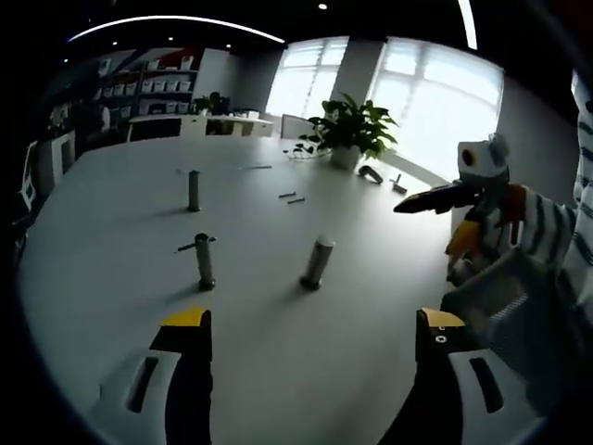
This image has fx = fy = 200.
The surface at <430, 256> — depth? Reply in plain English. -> The surface at <430, 256> sits about 383mm away.
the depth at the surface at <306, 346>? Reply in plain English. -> Approximately 161mm.
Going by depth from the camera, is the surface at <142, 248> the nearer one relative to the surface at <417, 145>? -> Yes.
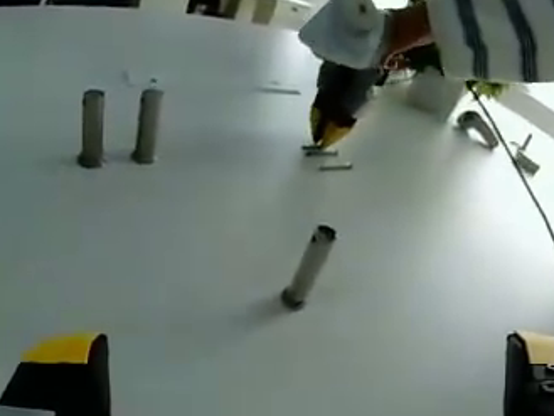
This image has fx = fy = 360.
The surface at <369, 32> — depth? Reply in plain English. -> The surface at <369, 32> sits about 282mm away.
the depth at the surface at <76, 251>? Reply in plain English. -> Approximately 212mm.
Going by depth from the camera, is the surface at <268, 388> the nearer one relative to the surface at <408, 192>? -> Yes.
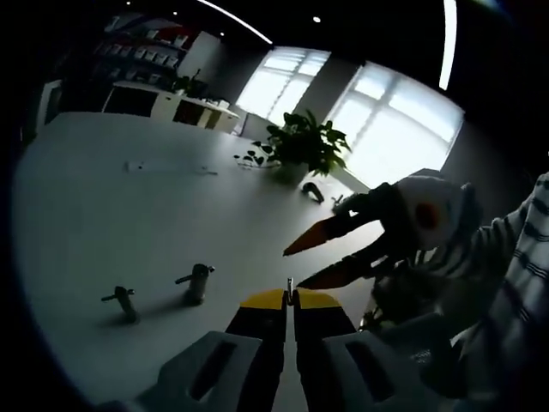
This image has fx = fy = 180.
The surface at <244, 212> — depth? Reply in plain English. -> The surface at <244, 212> sits about 447mm away.
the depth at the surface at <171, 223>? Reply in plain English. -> Approximately 283mm.
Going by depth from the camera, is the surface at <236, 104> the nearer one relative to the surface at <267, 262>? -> No.
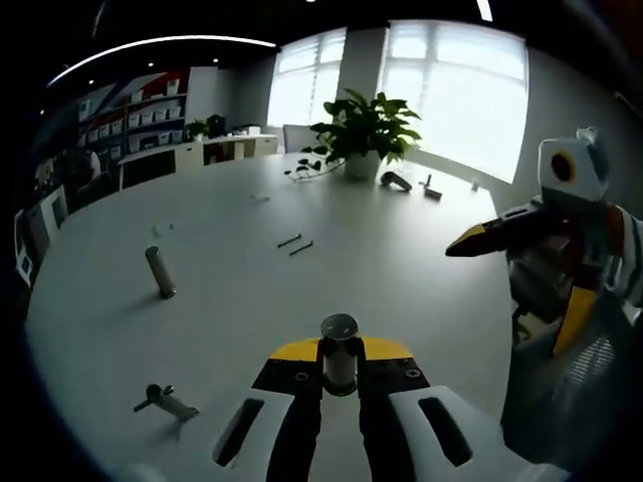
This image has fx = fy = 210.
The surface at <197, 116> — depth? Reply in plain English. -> The surface at <197, 116> sits about 3312mm away.
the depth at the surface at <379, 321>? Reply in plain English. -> Approximately 229mm.
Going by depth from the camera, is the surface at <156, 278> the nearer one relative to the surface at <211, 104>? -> Yes.
